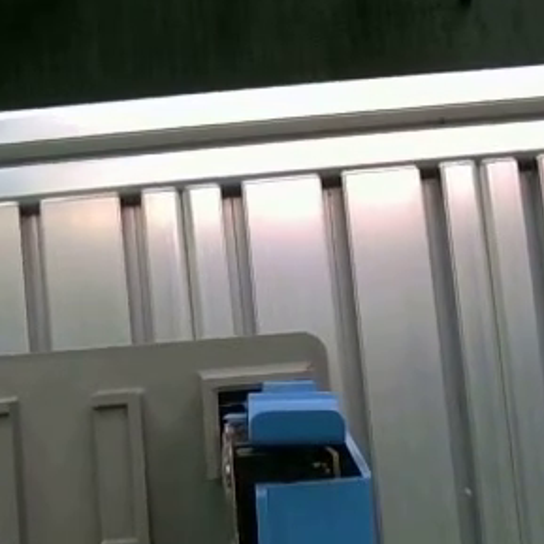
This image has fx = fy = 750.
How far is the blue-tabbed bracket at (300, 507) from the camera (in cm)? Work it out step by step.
Real size ≈ 2.0 cm
Edge pixels: (257, 511), (373, 501)
Size in the image = √((373 - 257)² + (511 - 501)²) = 116 px
Depth = focal length × real size / size in the image = 750 × 2.0 / 116 = 12.9 cm
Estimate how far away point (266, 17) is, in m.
1.143
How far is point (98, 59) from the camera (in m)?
1.133
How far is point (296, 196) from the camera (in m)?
0.292
